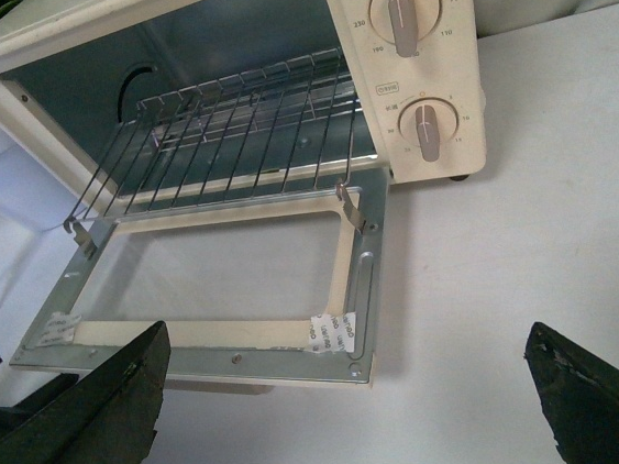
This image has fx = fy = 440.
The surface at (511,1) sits 40.9cm from the camera.
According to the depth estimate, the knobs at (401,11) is 20.8cm from the camera.
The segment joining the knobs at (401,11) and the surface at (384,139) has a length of 9.5cm.
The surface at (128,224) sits 39.0cm from the camera.
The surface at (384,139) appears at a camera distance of 29.2cm.
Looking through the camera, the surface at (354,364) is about 23.0cm away.
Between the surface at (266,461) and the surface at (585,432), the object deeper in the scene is the surface at (266,461).
